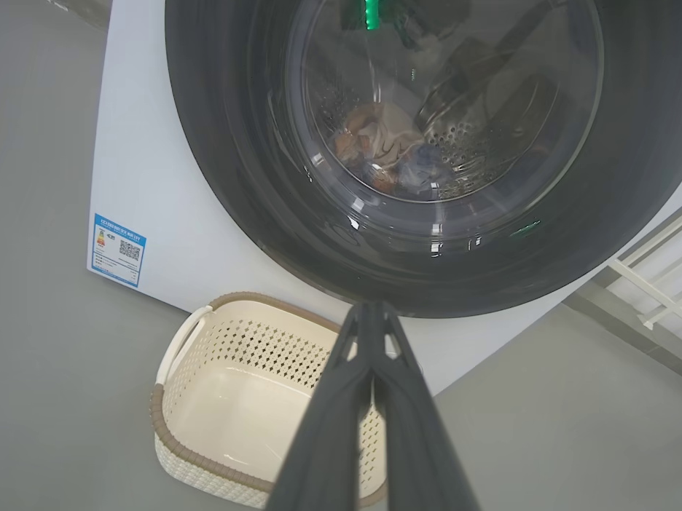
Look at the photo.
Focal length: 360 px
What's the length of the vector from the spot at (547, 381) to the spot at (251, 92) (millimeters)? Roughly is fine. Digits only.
965
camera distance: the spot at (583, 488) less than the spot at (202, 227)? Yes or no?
no
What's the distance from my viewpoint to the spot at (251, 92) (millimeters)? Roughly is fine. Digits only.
333
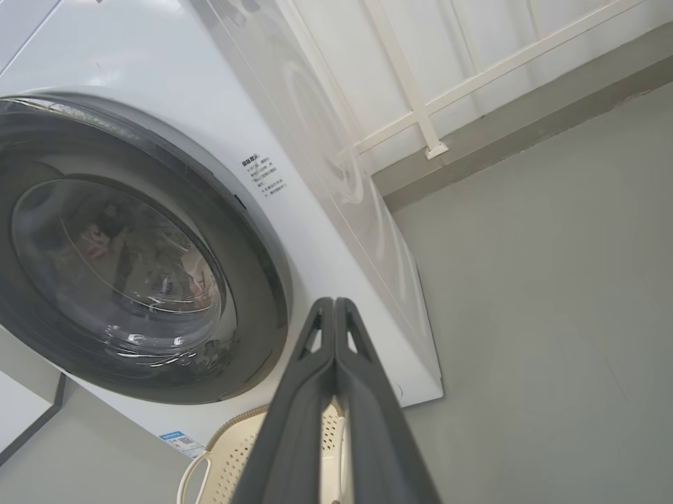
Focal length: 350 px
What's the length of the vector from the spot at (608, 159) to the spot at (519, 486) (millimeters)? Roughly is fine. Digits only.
765
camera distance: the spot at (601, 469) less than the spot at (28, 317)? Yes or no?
yes
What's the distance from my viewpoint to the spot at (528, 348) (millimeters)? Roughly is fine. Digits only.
565
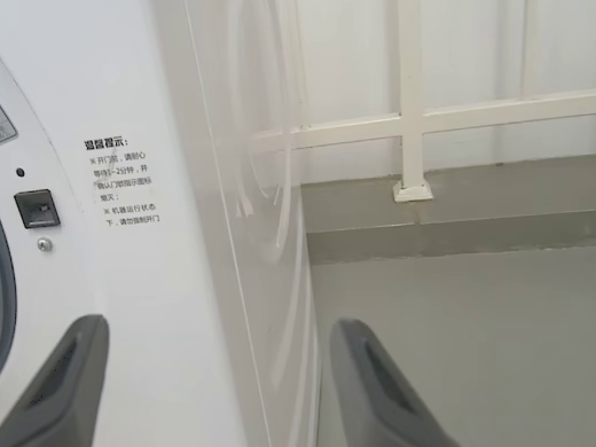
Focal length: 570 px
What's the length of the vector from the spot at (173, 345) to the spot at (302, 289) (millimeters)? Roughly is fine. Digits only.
335
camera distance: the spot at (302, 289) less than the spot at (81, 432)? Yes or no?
no
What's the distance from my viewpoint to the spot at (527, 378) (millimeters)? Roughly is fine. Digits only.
783
